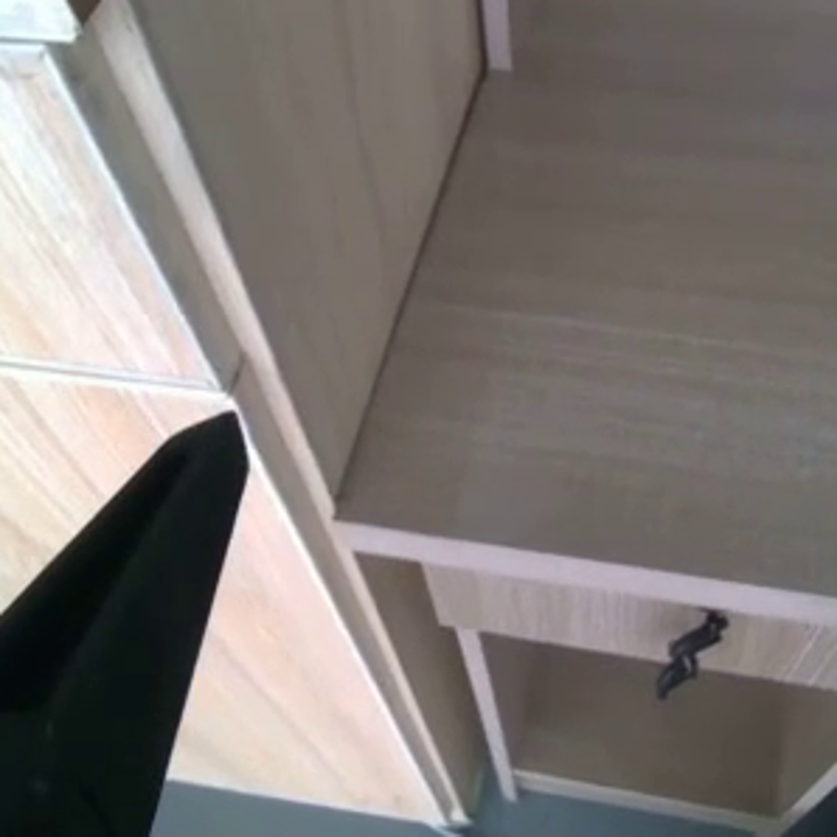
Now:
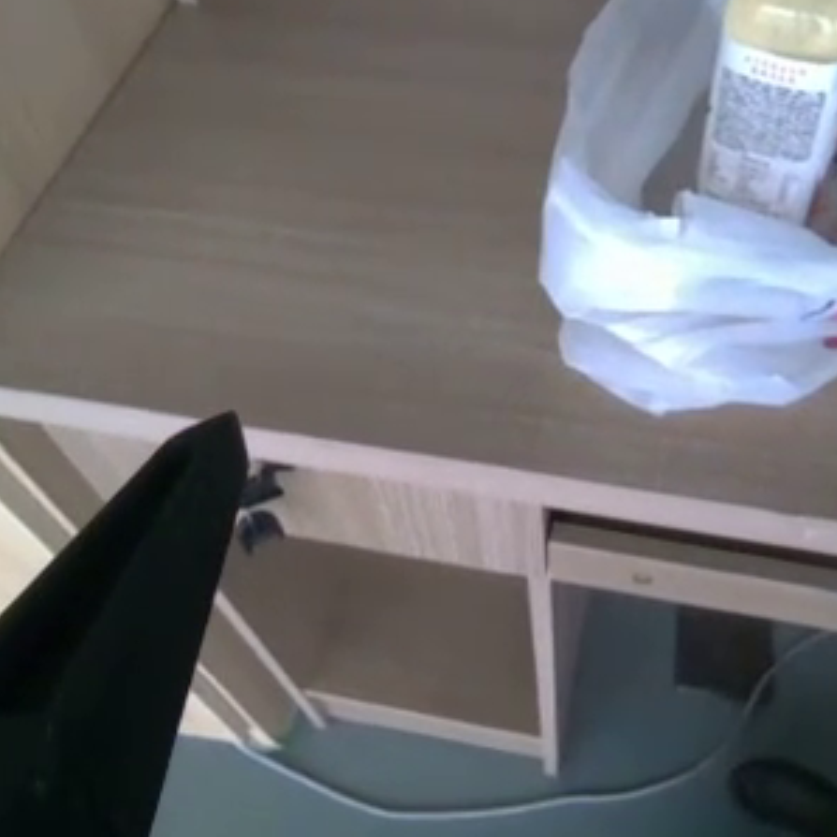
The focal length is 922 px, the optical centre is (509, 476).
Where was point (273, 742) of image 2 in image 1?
[465, 818]
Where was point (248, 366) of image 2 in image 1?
[707, 510]
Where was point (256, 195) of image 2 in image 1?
[649, 299]
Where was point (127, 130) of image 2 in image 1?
[478, 221]
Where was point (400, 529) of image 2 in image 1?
[803, 664]
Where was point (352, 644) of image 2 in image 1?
[553, 717]
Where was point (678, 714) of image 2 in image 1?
out of view
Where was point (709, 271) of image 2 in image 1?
out of view
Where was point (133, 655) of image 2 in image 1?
on the gripper
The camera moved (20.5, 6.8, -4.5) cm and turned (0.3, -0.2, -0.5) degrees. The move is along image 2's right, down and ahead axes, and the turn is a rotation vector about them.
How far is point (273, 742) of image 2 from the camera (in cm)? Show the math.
Match in image 1: (465, 818)
Lens distortion: small
With the camera's turn undone = (465, 818) rotated by (-0.3, 0.2, 0.5) degrees = (465, 823)
Disparity in x = 465 − 273 = 192 px
Pixels from centre = 465 − 509 = -44 px
Depth = (focal length × move right − pixels from centre × move ahead) ÷ disparity = (922 × 20.5 − (-44) × (-4.5)) ÷ 192 = (18901 − 198) ÷ 192 = 18703 ÷ 192 = 97.4 cm
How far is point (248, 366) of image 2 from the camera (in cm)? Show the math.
Match in image 1: (707, 510)
Lens distortion: small
With the camera's turn undone = (707, 510) rotated by (-0.3, 0.2, 0.5) degrees = (710, 517)
Disparity in x = 710 − 248 = 462 px
Pixels from centre = 710 − 509 = 201 px
Depth = (focal length × move right − pixels from centre × move ahead) ÷ disparity = (922 × 20.5 − 201 × (-4.5)) ÷ 462 = (18901 − (-904.5)) ÷ 462 = 19805.5 ÷ 462 = 42.9 cm
